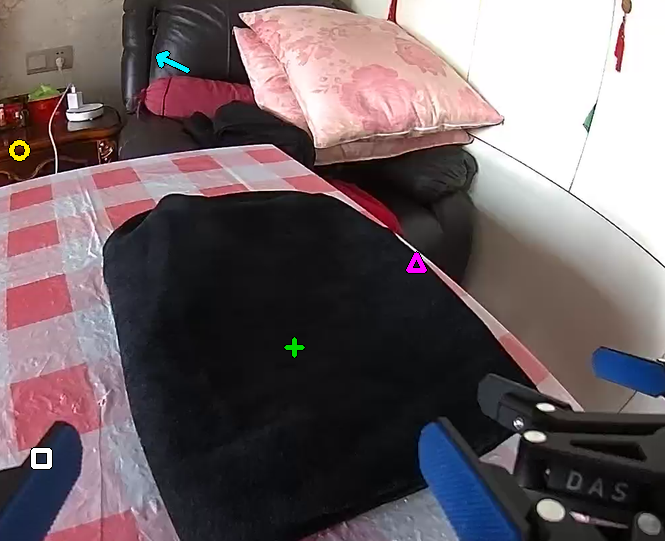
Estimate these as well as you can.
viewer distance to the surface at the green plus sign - 0.236 meters
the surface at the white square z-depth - 0.071 meters
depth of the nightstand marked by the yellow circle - 0.858 meters
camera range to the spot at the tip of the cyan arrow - 1.063 meters
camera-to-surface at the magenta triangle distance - 0.322 meters
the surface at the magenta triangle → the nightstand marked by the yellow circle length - 1.108 meters
